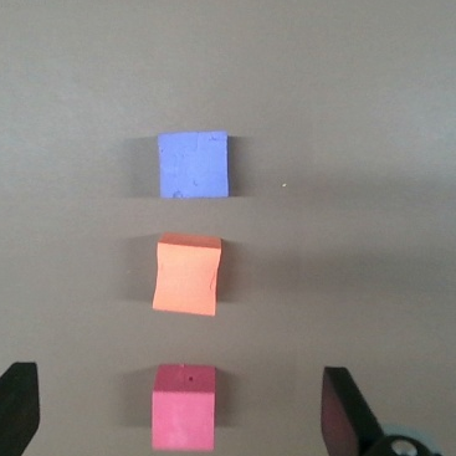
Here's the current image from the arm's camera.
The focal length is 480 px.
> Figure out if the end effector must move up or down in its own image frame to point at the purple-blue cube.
Up.
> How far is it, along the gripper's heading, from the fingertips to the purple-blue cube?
27.4 centimetres.
